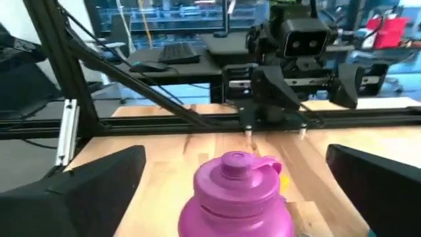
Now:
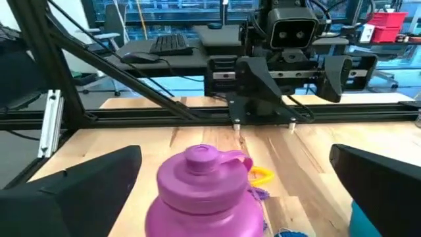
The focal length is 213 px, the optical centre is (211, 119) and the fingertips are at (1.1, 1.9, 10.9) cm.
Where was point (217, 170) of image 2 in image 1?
[251, 175]
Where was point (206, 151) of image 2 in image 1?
[242, 157]
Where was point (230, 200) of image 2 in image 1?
[264, 204]
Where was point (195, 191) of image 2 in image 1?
[231, 195]
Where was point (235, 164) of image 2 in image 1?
[267, 170]
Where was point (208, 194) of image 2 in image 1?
[244, 198]
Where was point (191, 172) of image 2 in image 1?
[227, 177]
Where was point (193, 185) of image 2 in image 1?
[228, 190]
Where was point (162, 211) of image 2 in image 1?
[196, 214]
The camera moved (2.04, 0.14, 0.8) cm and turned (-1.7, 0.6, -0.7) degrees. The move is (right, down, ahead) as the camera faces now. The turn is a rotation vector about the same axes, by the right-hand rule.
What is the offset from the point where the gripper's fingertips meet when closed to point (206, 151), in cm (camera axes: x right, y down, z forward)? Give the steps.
Match in image 1: (242, 157)
Lens distortion: small
With the camera's turn undone = (242, 157) rotated by (1.7, -0.6, 0.7) degrees = (239, 151)
Disparity in x = 239 − 206 = 33 px
Pixels from centre = 239 − 211 = 28 px
Depth = (focal length × move right − pixels from centre × move ahead) / disparity = (213 × 2.04 − 28 × 0.8) / 33 = (434.52 − 22.4) / 33 = 412.12 / 33 = 12.5 cm
Right of the camera = (x − centre x) × depth / focal length = (206 − 211) × 12.5 / 213 = -0.3 cm
Down from the camera = (y − centre y) × depth / focal length = (151 − 119) × 12.5 / 213 = 1.9 cm
Offset = (right, down, depth) − fingertips = (-0.3, 1.9, 12.5) − (1.1, 1.9, 10.9) = (-1.4, 0.0, 1.6) cm
Between the fingers? maybe
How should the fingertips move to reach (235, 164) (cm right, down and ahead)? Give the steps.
Match in image 1: (267, 170)
Lens distortion: small
With the camera's turn undone = (267, 170) rotated by (1.7, -0.6, 0.7) degrees = (264, 164)
Disparity in x = 264 − 235 = 29 px
Pixels from centre = 264 − 211 = 53 px
Depth = (focal length × move right − pixels from centre × move ahead) / disparity = (213 × 2.04 − 53 × 0.8) / 29 = (434.52 − 42.4) / 29 = 392.12 / 29 = 13.5 cm
Right of the camera = (x − centre x) × depth / focal length = (235 − 211) × 13.5 / 213 = 1.5 cm
Down from the camera = (y − centre y) × depth / focal length = (164 − 119) × 13.5 / 213 = 2.9 cm
Offset = (right, down, depth) − fingertips = (1.5, 2.9, 13.5) − (1.1, 1.9, 10.9) = (0.4, 1.0, 2.6) cm
Between the fingers? no
